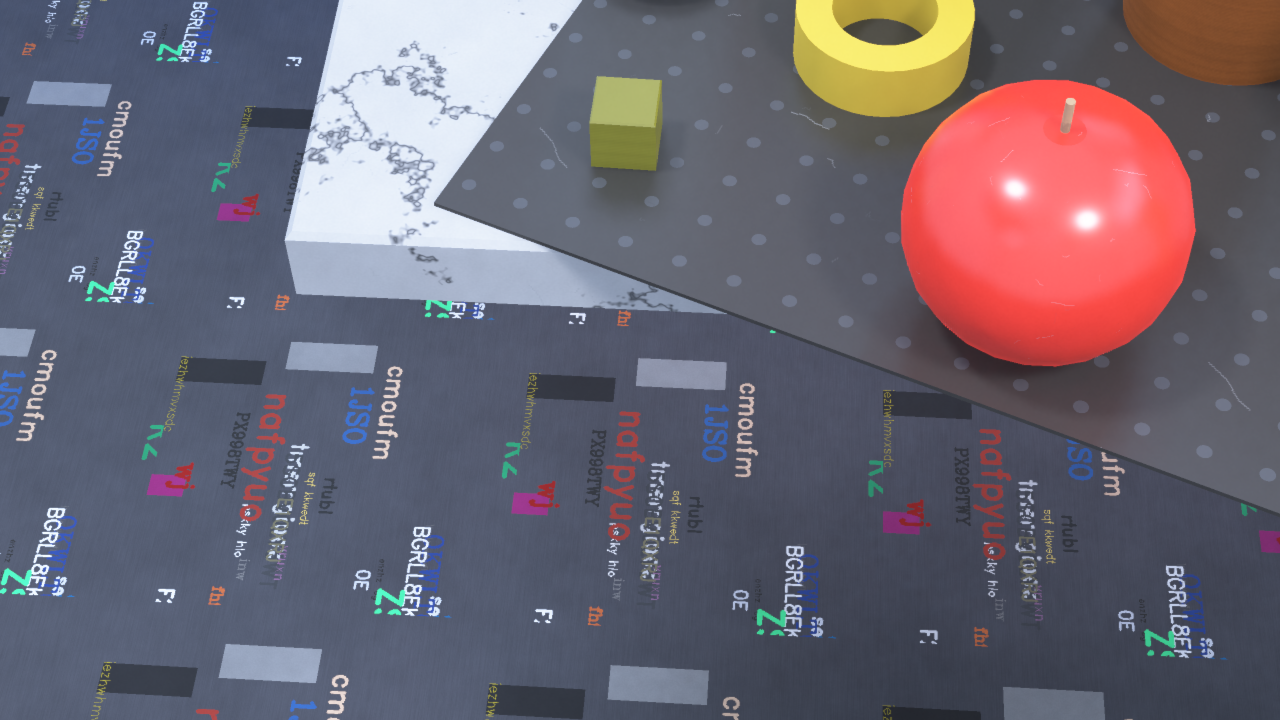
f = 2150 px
hey which is further back, the block seen at (x=626, y=123) or the spot at pixel (x=94, y=291)
Answer in a sentence. Looking at the block seen at (x=626, y=123) and the spot at pixel (x=94, y=291), the one further back is the spot at pixel (x=94, y=291).
What's the depth to the spot at pixel (x=1199, y=692)? Answer in a sentence. The z-distance from the camera to the spot at pixel (x=1199, y=692) is 1.3 m.
Can you tell if the spot at pixel (x=970, y=408) is more than 3 m away from the camera? True or false? False.
Compared with the spot at pixel (x=386, y=706), is the spot at pixel (x=1120, y=295) farther from the camera? True or false? False.
Depth estimate for the spot at pixel (x=204, y=634), please. Answer in a sentence. The range from the camera to the spot at pixel (x=204, y=634) is 1.3 m.
Depth estimate for the spot at pixel (x=894, y=646), please. Answer in a sentence. The distance between the lens and the spot at pixel (x=894, y=646) is 1.3 m.
how far is it the spot at pixel (x=1199, y=692) to the block seen at (x=626, y=123)
Answer in a sentence. The block seen at (x=626, y=123) lies at a distance from the spot at pixel (x=1199, y=692) of about 0.8 m.
